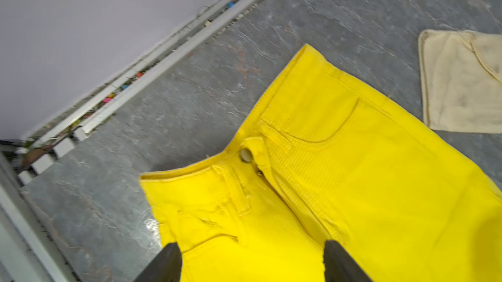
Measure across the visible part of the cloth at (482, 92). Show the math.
True size ≈ 13.3 cm
Opposite edges: (481, 132), (484, 33)
Size in pixels = √((484 − 481)² + (132 − 33)²) = 99 px
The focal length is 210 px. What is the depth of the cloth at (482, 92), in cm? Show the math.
Distance = focal length × true size ÷ size in pixels = 210 × 13.3 ÷ 99 = 28.2 cm
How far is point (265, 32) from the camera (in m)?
0.291
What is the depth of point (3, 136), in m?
0.268
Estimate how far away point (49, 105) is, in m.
0.278
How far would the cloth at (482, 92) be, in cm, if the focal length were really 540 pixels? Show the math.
Distance = focal length × true size ÷ size in pixels = 540 × 13.3 ÷ 99 = 72.5 cm
